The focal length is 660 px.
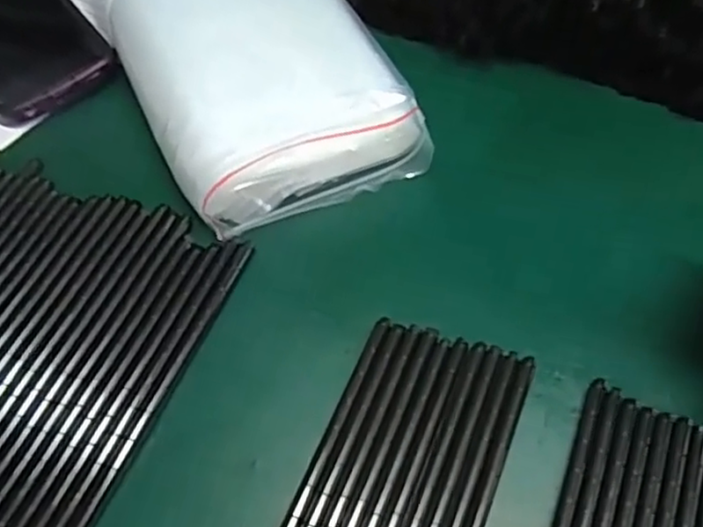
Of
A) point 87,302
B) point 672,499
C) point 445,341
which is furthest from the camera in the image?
point 87,302

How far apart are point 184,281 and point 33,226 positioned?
0.096m

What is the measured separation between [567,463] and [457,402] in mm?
55

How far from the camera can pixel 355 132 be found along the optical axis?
34.7 cm

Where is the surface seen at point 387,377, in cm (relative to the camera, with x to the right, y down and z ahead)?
(1.7, 5.4, 30.6)

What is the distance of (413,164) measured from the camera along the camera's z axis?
14.52 inches

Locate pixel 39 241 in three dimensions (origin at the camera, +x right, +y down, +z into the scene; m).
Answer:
(-0.167, -0.011, 0.374)

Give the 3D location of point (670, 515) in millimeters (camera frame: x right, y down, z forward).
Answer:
(134, 105, 259)

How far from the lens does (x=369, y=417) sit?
0.297 meters

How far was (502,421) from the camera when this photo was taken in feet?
0.949

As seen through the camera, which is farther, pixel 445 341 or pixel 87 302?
pixel 87 302

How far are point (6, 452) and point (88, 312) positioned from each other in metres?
0.075

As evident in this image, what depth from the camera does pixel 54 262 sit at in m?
0.366

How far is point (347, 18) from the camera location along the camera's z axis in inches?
15.98

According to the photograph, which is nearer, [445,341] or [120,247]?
[445,341]

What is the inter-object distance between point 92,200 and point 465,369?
0.229 meters

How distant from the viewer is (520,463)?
0.931ft

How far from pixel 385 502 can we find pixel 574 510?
0.261 ft

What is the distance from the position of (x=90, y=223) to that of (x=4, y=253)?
1.83 inches

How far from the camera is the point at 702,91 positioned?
1.213 feet

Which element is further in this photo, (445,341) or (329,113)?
(329,113)

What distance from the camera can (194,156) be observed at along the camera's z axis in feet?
1.150

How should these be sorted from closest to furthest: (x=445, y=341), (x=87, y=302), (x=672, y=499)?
(x=672, y=499)
(x=445, y=341)
(x=87, y=302)
